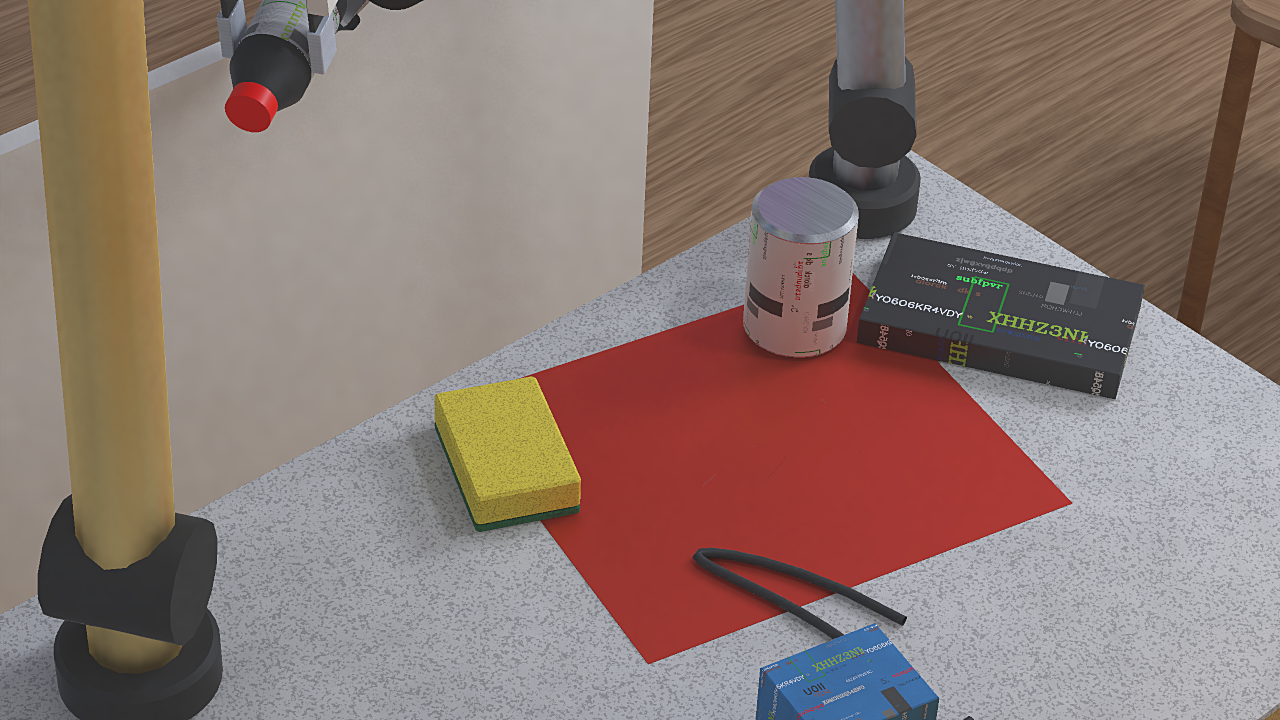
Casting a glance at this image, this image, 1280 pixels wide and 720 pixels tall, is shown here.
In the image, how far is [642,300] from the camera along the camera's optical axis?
2.078m

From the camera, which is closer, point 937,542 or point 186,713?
point 186,713

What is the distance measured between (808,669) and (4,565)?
83.3cm

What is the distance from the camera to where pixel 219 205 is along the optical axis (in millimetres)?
2192

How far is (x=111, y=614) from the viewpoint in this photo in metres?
1.687

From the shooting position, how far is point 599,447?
76.94 inches

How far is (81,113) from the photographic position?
149.1 cm

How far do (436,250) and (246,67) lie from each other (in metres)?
0.629

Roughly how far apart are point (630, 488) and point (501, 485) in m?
0.096

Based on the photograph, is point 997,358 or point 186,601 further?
point 997,358

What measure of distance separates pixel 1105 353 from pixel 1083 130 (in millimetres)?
1522

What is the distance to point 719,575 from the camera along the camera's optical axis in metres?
1.859

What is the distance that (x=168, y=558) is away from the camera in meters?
1.677

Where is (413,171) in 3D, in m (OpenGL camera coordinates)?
(-0.183, 0.152, -2.326)

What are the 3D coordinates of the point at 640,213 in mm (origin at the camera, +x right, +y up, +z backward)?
(0, 131, -2566)

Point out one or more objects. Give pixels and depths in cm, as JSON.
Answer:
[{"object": "bottle", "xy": [272, 63], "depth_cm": 177.8}, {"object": "box", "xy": [1002, 315], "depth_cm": 204.1}]

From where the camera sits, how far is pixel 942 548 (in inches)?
74.43

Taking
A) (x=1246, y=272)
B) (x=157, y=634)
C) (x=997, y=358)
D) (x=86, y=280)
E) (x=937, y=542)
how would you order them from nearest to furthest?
(x=86, y=280) → (x=157, y=634) → (x=937, y=542) → (x=997, y=358) → (x=1246, y=272)
